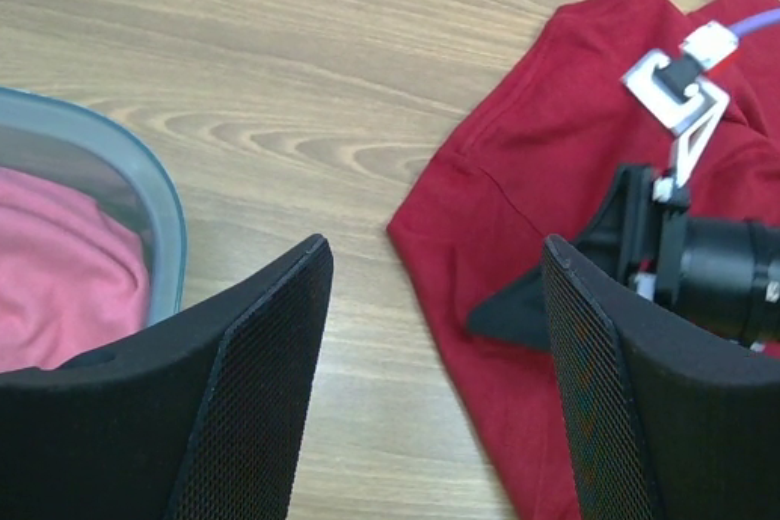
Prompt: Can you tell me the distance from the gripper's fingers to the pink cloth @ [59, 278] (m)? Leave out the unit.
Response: 0.204

